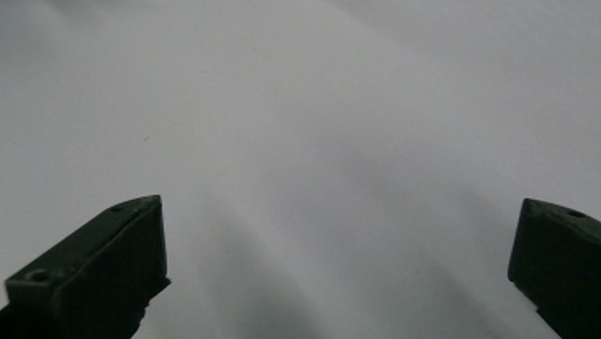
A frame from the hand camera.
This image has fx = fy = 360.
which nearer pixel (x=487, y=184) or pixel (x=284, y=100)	pixel (x=487, y=184)
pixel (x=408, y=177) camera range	14 cm
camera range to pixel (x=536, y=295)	7 cm
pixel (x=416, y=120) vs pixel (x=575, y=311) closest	pixel (x=575, y=311)
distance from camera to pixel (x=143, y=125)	17 cm
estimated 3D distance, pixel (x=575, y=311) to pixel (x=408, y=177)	8 cm
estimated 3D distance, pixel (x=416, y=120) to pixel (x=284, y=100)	6 cm
